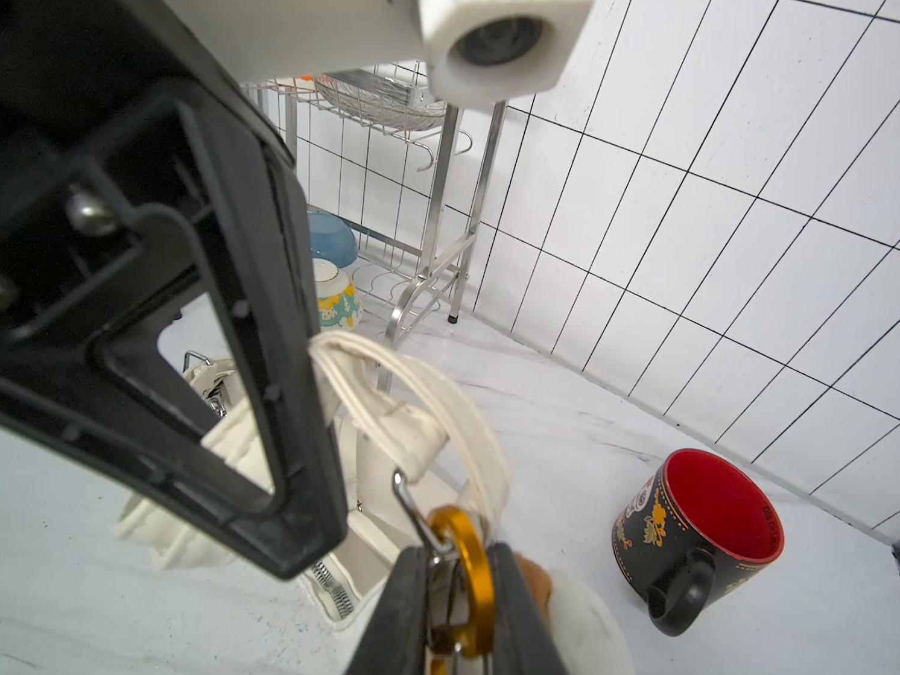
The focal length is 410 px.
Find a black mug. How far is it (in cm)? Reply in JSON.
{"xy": [674, 547], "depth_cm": 35.2}
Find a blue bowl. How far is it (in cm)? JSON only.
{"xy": [340, 245], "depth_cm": 59.8}
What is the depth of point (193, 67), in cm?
6.9
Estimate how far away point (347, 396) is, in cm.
8.7
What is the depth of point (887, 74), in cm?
36.8
